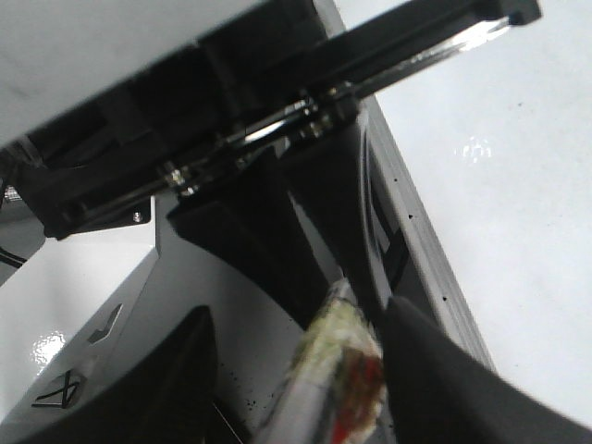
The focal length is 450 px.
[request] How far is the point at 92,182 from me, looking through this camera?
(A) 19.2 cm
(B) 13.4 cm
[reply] (B) 13.4 cm
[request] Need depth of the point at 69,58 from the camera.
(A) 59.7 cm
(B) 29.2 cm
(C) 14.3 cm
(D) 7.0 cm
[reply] (D) 7.0 cm
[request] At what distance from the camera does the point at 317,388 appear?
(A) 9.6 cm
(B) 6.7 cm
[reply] (A) 9.6 cm
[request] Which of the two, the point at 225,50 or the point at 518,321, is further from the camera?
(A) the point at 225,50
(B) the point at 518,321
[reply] (B) the point at 518,321
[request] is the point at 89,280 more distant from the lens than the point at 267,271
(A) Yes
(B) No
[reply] (A) Yes
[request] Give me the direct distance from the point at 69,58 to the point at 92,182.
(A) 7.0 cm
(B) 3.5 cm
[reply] (A) 7.0 cm
